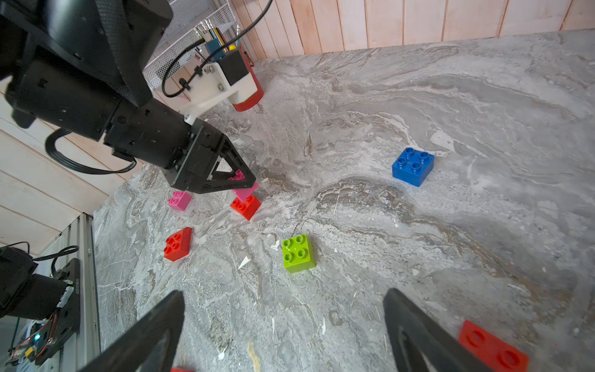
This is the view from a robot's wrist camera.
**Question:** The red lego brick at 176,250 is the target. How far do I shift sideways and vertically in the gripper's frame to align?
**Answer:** Shift 17.6 centimeters left and 14.8 centimeters down.

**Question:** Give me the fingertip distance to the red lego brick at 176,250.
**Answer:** 29.7 centimeters, roughly.

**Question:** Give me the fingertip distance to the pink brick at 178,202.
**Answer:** 38.2 centimeters, roughly.

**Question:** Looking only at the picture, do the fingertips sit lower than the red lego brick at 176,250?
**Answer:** Yes.

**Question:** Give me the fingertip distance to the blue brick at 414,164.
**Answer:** 21.6 centimeters, roughly.

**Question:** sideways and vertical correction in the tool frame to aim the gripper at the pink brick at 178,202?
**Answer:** The gripper should go 21.5 centimeters left and 12.8 centimeters down.

